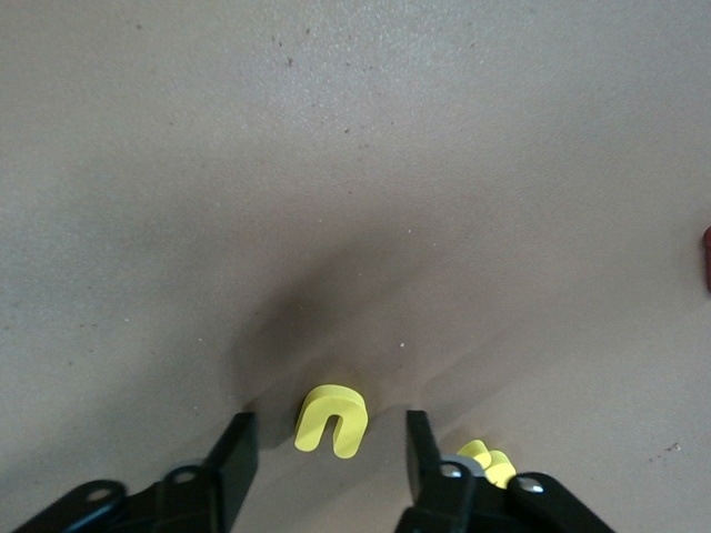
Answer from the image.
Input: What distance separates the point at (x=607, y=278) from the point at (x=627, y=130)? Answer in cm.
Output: Roughly 5 cm.
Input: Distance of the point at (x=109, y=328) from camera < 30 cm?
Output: Yes
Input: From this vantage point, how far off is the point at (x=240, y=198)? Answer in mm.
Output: I'd say 133 mm.
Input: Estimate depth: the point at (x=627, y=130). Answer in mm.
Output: Estimated at 141 mm.
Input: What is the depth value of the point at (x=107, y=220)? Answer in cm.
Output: Depth: 13 cm.
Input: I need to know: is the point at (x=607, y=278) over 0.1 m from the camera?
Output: Yes
